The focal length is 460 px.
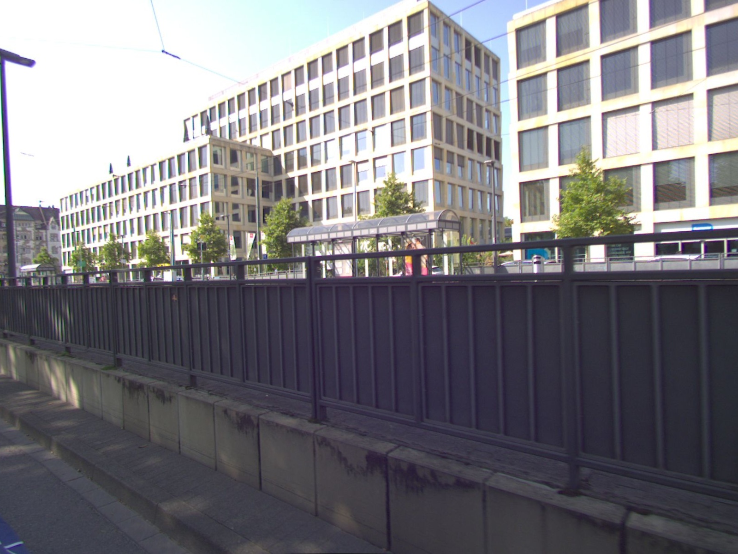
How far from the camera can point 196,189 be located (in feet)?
204

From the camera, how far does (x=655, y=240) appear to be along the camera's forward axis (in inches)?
1195

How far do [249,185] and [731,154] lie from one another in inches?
2133

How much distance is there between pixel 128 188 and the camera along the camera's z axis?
7537cm

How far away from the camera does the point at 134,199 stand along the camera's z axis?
242 feet

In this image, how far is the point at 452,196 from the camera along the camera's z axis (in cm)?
5656

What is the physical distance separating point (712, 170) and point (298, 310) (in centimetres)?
2672

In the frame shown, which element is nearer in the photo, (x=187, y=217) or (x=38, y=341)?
(x=38, y=341)

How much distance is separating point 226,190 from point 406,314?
54.2 metres

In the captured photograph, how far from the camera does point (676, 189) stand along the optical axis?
34.9 meters

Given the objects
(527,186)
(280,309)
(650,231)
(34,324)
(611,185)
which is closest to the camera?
(34,324)

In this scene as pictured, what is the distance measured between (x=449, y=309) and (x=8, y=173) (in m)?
11.2

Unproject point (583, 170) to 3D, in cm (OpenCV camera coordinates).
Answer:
(1207, -584, 2684)

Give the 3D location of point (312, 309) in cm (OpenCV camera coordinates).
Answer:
(-220, 122, 1774)

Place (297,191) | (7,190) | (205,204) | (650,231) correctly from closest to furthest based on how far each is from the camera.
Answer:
(7,190) < (650,231) < (205,204) < (297,191)

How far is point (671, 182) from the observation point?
29.8 meters

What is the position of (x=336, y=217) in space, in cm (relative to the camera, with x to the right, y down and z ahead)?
(-441, -772, 6122)

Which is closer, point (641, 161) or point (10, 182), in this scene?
point (10, 182)

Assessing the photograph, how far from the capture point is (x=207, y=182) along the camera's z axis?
60367 mm

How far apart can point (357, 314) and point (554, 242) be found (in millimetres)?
23489

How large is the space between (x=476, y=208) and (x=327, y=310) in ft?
156

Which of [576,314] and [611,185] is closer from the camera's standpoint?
[576,314]

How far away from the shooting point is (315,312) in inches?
648
